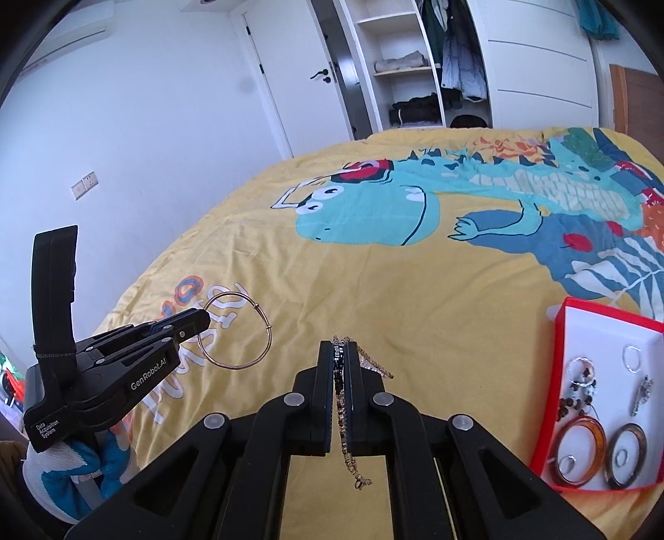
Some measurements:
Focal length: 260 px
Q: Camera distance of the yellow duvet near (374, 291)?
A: Around 0.355 metres.
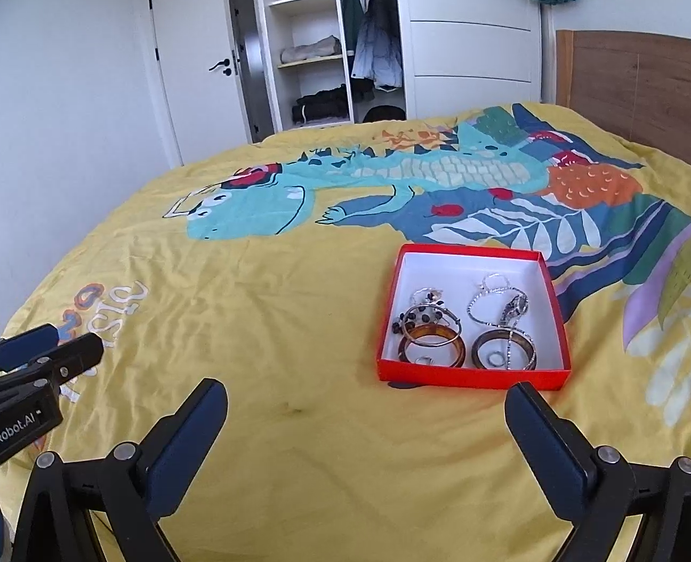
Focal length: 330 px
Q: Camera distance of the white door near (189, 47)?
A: Around 1.586 metres.
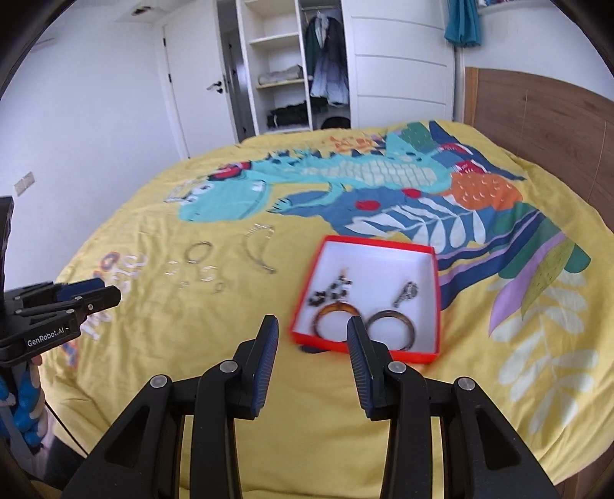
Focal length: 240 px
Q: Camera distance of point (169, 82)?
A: Around 1.537 metres.
